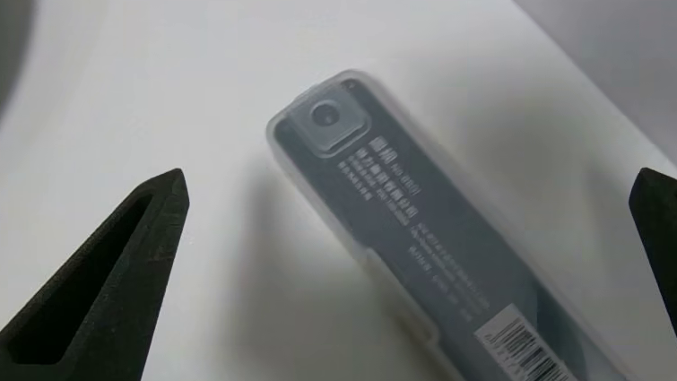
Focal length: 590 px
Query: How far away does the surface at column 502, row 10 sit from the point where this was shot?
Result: 21.5 centimeters
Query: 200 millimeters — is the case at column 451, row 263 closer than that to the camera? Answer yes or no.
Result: yes
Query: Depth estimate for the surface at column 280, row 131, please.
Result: 16.6 centimeters
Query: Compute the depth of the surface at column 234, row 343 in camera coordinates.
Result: 16.6 centimeters
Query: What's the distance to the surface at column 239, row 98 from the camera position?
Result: 19.6 centimeters
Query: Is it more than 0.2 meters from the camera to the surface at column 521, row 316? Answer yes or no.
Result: no
